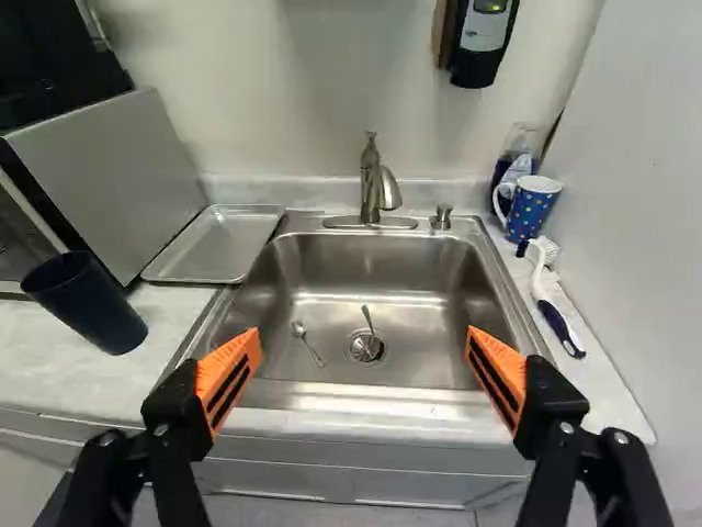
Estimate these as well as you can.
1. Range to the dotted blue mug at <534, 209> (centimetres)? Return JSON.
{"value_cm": 56.1}
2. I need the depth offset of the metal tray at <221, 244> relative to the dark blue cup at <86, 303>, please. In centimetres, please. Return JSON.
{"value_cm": 29.4}
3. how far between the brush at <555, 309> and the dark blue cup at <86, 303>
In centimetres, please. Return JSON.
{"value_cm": 73.7}
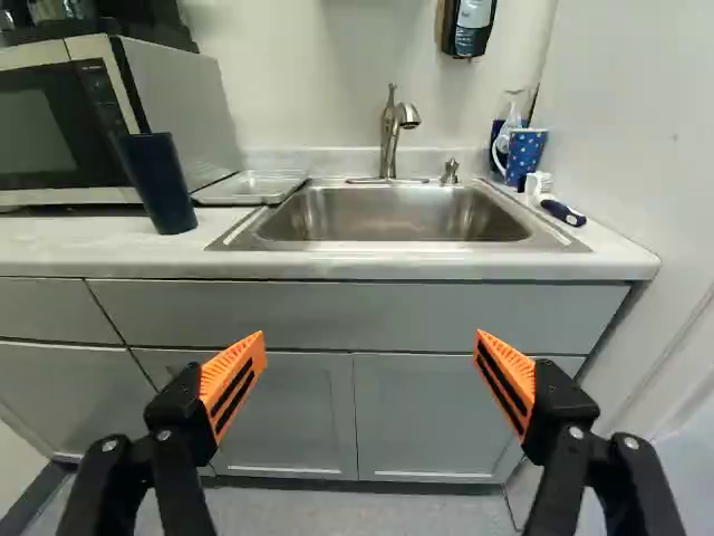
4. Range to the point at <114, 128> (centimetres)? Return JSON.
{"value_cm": 46.9}
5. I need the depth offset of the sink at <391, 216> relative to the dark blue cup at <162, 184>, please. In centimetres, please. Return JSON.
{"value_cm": 36.9}
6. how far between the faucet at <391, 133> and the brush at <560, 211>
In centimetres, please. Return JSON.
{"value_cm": 46.2}
